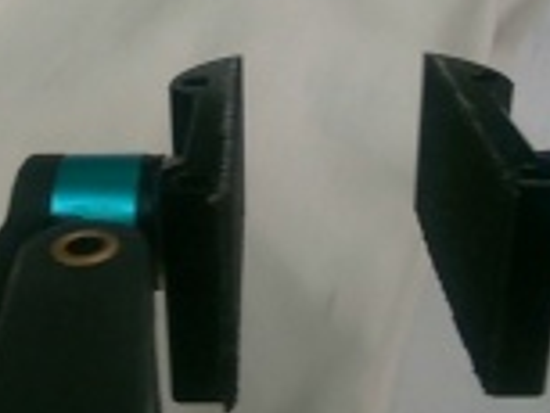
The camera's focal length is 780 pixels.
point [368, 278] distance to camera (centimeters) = 17.4
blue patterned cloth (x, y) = not in frame
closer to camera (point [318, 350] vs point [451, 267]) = point [451, 267]
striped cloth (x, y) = no striped cloth in view
